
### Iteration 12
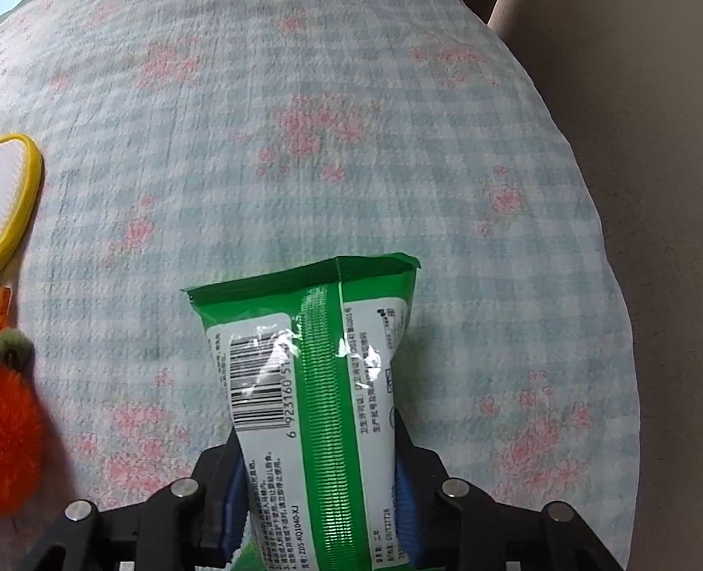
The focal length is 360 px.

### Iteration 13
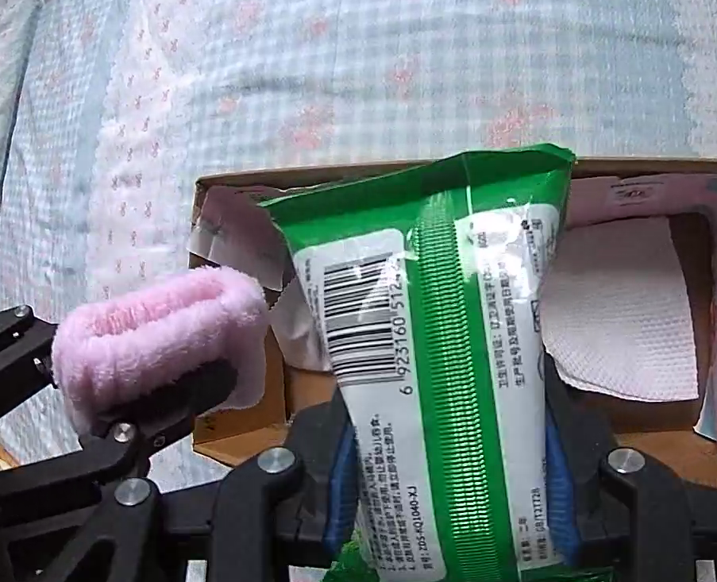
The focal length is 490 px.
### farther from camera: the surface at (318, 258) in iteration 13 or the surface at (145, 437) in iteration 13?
The surface at (145, 437) in iteration 13.

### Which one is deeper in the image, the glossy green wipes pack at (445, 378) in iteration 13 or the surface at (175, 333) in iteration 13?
The surface at (175, 333) in iteration 13.

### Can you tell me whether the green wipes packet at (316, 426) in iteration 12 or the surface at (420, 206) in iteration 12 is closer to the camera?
The green wipes packet at (316, 426) in iteration 12.

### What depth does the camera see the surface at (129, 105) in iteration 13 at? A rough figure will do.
49 centimetres.

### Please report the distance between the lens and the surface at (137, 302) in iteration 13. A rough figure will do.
15 centimetres.

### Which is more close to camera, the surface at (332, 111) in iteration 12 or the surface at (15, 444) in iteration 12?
The surface at (15, 444) in iteration 12.

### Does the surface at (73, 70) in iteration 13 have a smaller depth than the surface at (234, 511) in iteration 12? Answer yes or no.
No.

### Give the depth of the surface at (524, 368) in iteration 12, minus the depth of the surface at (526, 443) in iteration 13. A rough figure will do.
4 centimetres.

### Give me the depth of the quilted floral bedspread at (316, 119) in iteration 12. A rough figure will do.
16 centimetres.

